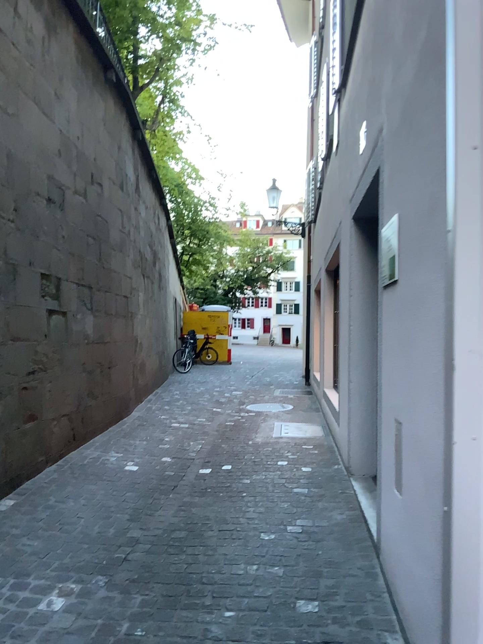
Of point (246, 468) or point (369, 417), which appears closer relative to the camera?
point (369, 417)

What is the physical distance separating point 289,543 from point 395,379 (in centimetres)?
128

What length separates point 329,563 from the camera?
2.74m

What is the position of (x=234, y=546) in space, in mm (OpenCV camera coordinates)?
(-36, 1296, 2982)

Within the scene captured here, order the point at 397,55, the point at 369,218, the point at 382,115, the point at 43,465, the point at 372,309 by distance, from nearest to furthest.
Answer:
1. the point at 397,55
2. the point at 382,115
3. the point at 369,218
4. the point at 372,309
5. the point at 43,465

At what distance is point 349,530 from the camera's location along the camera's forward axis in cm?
315

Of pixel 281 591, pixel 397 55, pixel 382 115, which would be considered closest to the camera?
pixel 397 55

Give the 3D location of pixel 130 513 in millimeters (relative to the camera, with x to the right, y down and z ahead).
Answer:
(-716, 1296, 3473)

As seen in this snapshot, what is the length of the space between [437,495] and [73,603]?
1767 millimetres

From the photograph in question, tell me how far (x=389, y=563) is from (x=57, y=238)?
3.95 metres

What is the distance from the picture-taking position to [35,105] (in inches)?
178

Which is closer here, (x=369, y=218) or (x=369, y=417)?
(x=369, y=218)

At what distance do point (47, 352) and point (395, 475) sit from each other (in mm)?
3294

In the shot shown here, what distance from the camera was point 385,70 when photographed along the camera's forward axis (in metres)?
2.62

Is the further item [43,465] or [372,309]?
[43,465]

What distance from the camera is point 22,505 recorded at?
11.6 feet

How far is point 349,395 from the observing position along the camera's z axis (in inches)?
177

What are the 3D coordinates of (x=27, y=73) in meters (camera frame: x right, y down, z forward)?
(-1.73, -1.97, 4.33)

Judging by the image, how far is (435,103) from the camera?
1.73 metres

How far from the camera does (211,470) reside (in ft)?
14.5

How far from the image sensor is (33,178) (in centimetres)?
441

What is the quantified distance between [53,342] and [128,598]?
9.01ft

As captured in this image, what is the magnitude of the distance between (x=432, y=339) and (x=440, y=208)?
0.41m
